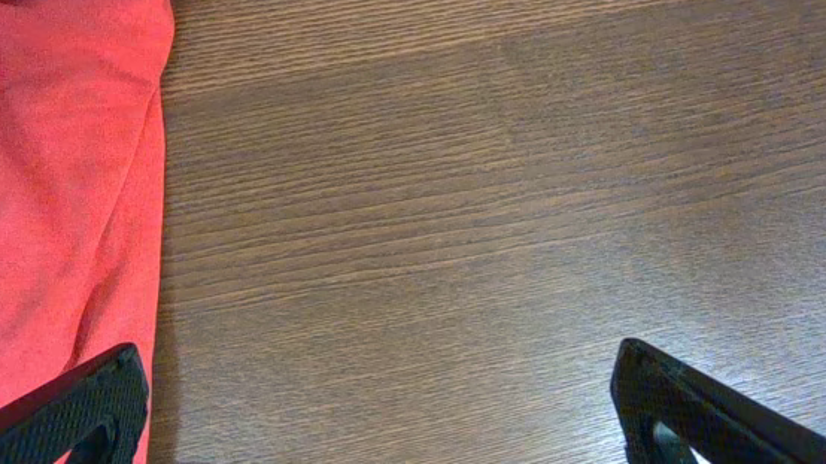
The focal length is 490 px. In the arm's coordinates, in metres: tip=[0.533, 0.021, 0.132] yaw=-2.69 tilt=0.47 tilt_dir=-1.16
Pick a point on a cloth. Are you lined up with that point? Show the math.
Cloth: at (39, 17)
Spot straight below the gripper: (373, 269)
Offset right in the image ≈ -0.145 m
Offset up in the image ≈ 0.111 m
Image right, in the arm's axes = (cos(yaw), sin(yaw)) = (cos(-2.69), sin(-2.69)) = (-0.900, -0.436)
Image up, in the arm's axes = (-sin(yaw), cos(yaw)) = (0.436, -0.900)
Move = offset right × image right + offset up × image up = -0.145 × (-0.900, -0.436) + 0.111 × (0.436, -0.900) = (0.179, -0.037) m
Goal = tip + move = (0.533, 0.021) + (0.179, -0.037) = (0.712, -0.016) m
Distance to move = √(0.179² + (-0.037)²) = 0.183 m
Lined up (within 0.02 m)? 0.183 ≥ 0.02, so no
